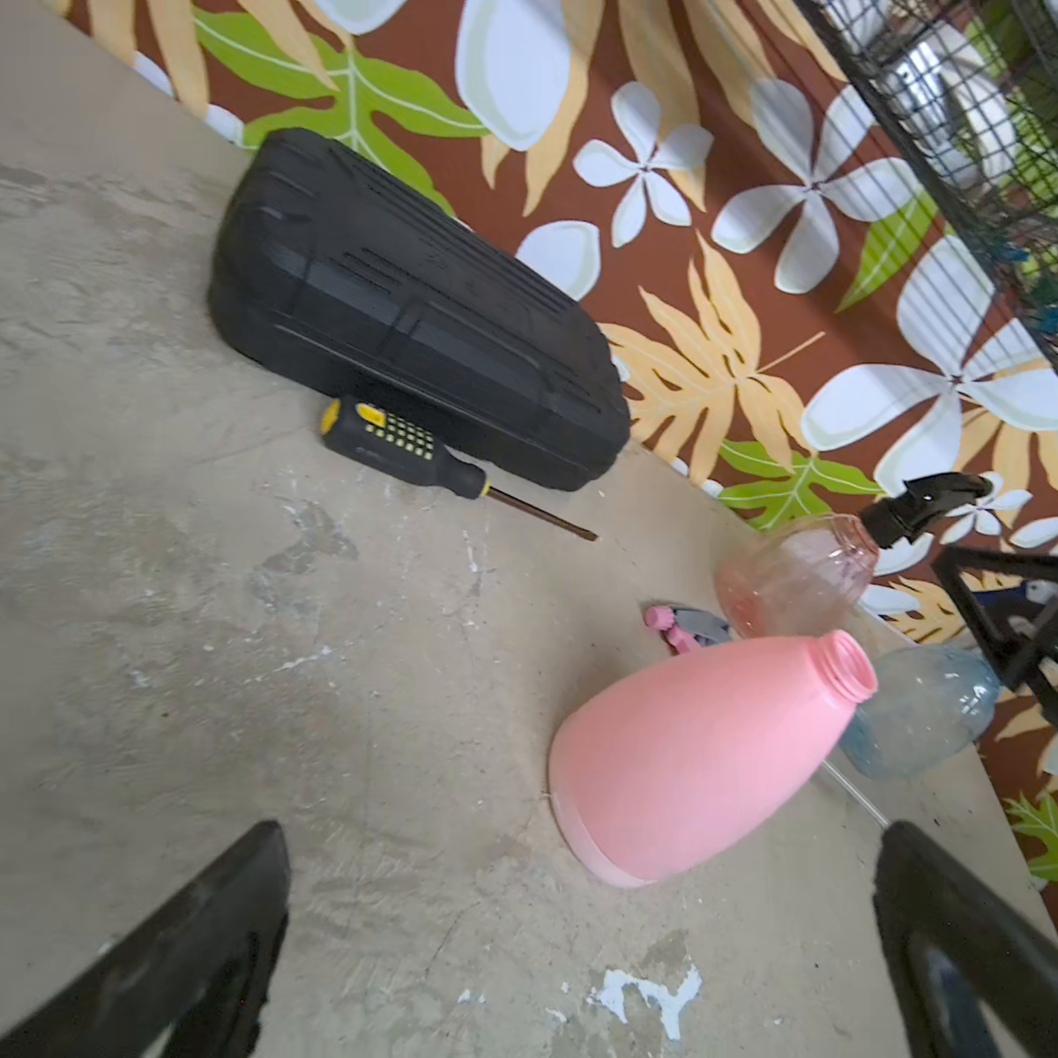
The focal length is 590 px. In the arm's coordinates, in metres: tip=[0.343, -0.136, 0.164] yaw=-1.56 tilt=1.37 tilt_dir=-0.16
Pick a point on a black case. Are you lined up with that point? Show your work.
Black case: pixel (420, 313)
Spot straight below the gripper: (252, 1023)
Offset right in the picture ≈ -0.046 m, after correcting for the viewing angle (in raw pixels, the point is right of the landing spot)
Offset up in the picture ≈ 0.256 m
Picture right, in the arm's axes = (cos(yaw), sin(yaw)) = (cos(-1.56), sin(-1.56)) = (0.011, -1.000)
Picture up, in the arm's axes = (-sin(yaw), cos(yaw)) = (1.000, 0.011)
Move = offset right × picture right + offset up × picture up = -0.046 × (0.011, -1.000) + 0.256 × (1.000, 0.011) = (0.255, 0.049) m
New position = tip + move = (0.343, -0.136) + (0.255, 0.049) = (0.598, -0.087) m
Length of the move = √(0.255² + 0.049²) = 0.260 m
Lined up (within 0.02 m)? 0.260 ≥ 0.02, so no
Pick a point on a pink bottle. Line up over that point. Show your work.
Pink bottle: pixel (694, 752)
Spot straight below the gripper: (252, 1023)
Offset right in the picture ≈ 0.112 m
Offset up in the picture ≈ 0.082 m
Picture right, in the arm's axes = (cos(yaw), sin(yaw)) = (cos(-1.56), sin(-1.56)) = (0.011, -1.000)
Picture up, in the arm's axes = (-sin(yaw), cos(yaw)) = (1.000, 0.011)
Move = offset right × picture right + offset up × picture up = 0.112 × (0.011, -1.000) + 0.082 × (1.000, 0.011) = (0.083, -0.111) m
New position = tip + move = (0.343, -0.136) + (0.083, -0.111) = (0.426, -0.247) m
Length of the move = √(0.083² + (-0.111)²) = 0.139 m
Lined up to begin with (within 0.02 m)? 0.139 ≥ 0.02, so no
